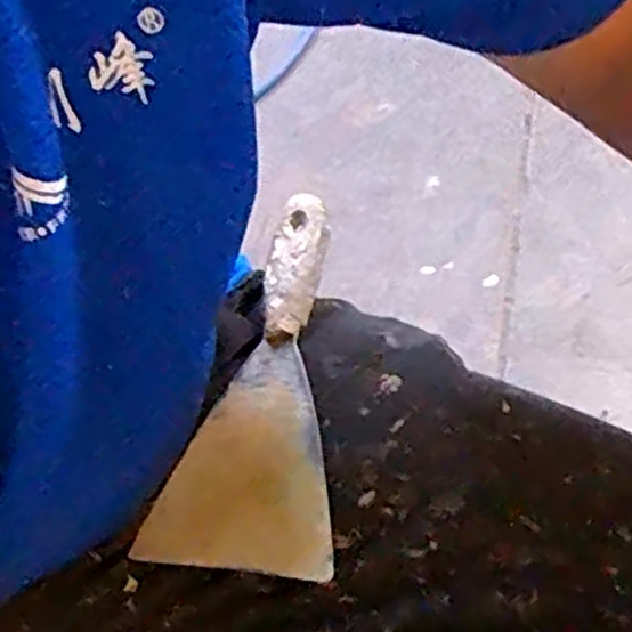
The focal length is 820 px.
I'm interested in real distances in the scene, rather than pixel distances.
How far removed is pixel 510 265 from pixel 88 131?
0.747 m

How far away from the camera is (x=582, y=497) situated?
324 mm

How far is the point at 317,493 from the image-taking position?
376 mm

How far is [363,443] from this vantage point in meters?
0.380

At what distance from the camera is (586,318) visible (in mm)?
888

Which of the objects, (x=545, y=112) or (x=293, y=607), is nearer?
(x=293, y=607)

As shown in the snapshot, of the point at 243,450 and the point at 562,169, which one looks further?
the point at 562,169

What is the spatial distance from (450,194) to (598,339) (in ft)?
0.823

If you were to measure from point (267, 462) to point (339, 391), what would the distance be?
0.049 meters

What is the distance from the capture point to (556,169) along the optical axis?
100.3 centimetres

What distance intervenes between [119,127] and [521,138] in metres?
0.861

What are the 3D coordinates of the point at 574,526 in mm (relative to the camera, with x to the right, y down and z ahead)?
(103, 84, 318)

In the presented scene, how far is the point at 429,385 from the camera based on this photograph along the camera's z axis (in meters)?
0.392

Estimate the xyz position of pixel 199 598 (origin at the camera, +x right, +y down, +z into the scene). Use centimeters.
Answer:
(-5.9, 14.4, 41.1)

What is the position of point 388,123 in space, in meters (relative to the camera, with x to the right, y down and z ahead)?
(0.093, -0.238, 1.054)

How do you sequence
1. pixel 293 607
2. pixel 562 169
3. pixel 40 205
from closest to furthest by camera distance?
pixel 40 205 → pixel 293 607 → pixel 562 169

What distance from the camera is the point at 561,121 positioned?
102.8cm

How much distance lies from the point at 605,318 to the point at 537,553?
0.616 meters

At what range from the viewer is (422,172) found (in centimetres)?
101.3

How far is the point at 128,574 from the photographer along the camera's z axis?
41.2cm

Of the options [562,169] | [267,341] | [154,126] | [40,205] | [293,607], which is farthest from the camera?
[562,169]

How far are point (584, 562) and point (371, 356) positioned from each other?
0.150 metres

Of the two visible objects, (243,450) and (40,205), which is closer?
(40,205)
